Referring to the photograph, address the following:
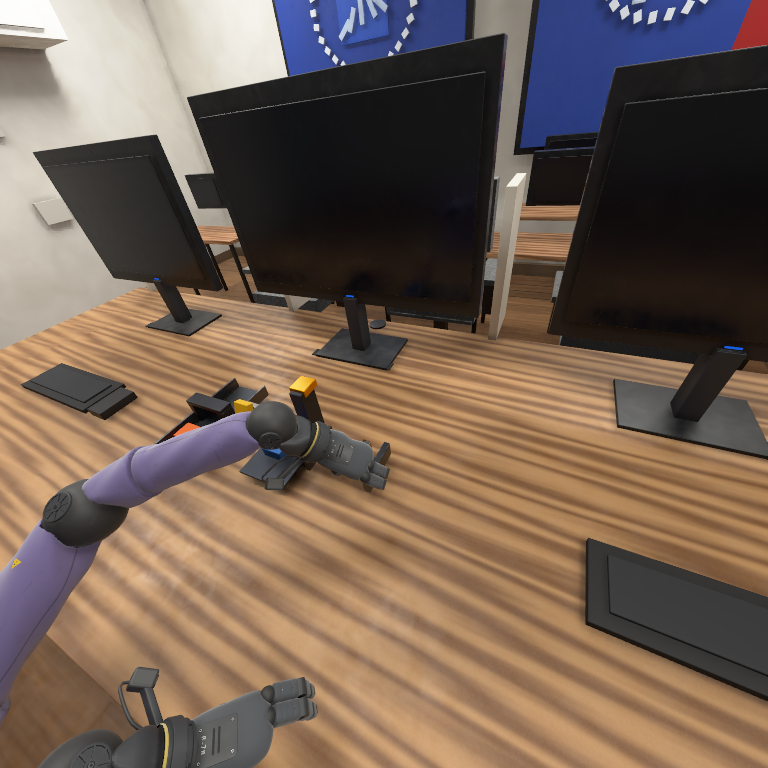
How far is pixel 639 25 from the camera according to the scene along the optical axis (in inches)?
81.99

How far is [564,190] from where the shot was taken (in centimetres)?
191.1

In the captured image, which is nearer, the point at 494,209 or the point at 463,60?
the point at 463,60

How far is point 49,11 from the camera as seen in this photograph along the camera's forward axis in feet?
8.364

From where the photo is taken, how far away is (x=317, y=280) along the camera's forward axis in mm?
1119

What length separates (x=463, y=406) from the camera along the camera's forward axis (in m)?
0.970

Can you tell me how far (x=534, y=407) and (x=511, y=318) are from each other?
79.93 inches

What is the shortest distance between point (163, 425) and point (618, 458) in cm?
128.9

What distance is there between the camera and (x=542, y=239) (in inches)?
83.02

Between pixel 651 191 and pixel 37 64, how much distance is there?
475.5 cm

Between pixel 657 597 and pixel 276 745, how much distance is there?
0.641 metres

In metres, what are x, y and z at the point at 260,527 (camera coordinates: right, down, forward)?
(-0.280, 0.325, 0.741)

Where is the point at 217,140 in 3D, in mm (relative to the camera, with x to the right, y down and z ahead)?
(-486, -710, 954)

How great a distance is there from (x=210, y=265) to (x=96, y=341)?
77.2 centimetres

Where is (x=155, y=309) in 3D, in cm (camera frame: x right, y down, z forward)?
(-123.4, -40.2, 176.6)

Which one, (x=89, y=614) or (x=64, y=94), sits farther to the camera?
(x=64, y=94)

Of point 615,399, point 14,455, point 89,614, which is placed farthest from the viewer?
point 14,455

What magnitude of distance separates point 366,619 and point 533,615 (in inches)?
11.47

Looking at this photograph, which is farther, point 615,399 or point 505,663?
point 615,399

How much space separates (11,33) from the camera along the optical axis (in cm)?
240.6

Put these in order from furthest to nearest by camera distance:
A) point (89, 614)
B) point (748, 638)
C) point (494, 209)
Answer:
point (494, 209), point (89, 614), point (748, 638)

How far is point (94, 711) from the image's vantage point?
1.098 metres

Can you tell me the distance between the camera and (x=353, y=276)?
1047mm
